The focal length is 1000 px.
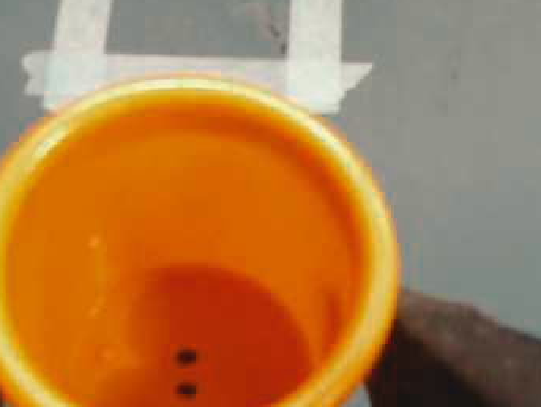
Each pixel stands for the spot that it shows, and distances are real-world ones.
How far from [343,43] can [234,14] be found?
24 millimetres

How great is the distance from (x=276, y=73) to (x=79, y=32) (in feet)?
0.142

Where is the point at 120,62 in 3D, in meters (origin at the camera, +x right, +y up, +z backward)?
(-0.031, 0.030, -0.210)

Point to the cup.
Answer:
[179,286]

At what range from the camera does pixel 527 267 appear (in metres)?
0.188

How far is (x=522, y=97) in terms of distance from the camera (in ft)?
0.687

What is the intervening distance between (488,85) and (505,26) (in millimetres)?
17

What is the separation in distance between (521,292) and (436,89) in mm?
48

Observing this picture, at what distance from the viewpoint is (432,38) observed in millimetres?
217

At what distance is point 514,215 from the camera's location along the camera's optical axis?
19.4 cm

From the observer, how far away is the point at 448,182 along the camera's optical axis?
7.77 inches

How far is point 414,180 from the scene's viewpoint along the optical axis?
197 millimetres

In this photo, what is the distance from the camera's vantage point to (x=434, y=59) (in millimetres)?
214

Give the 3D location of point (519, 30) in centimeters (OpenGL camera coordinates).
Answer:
(5.2, 3.6, -21.9)

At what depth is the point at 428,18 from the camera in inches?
8.66
